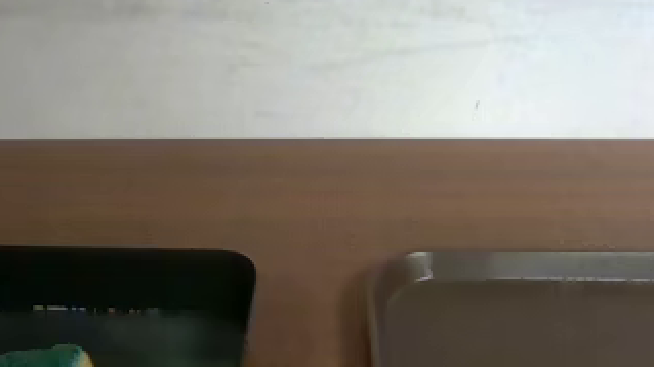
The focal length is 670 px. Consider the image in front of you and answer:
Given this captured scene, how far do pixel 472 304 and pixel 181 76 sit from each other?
33.5cm

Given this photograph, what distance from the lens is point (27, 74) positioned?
58.9cm

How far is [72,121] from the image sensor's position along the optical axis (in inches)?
24.07

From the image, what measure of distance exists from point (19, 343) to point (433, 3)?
0.412 m

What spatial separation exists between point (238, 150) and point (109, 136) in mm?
125

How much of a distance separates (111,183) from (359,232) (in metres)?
0.214

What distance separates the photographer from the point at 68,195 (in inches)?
20.58

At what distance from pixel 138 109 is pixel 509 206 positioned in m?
0.336

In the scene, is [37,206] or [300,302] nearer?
[300,302]

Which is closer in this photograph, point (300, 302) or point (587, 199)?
point (300, 302)

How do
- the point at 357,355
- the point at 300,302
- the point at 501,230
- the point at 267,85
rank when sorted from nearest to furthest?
the point at 357,355
the point at 300,302
the point at 501,230
the point at 267,85

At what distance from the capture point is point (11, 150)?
0.599m

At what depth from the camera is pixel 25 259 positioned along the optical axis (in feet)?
1.228

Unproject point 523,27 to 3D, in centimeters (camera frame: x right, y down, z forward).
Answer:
(16.5, -13.1, 58.3)

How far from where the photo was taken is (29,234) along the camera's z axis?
0.467 metres

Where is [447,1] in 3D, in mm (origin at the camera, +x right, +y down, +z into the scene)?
(99, -151, 571)

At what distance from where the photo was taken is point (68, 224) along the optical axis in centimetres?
48.3

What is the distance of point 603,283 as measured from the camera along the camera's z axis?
0.425 metres

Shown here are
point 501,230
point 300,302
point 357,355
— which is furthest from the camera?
point 501,230

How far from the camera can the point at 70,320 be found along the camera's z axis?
377 millimetres

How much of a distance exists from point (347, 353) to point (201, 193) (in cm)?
21.9

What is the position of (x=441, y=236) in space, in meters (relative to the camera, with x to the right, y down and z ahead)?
(0.080, 0.038, 0.473)

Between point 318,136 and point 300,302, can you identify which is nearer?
point 300,302
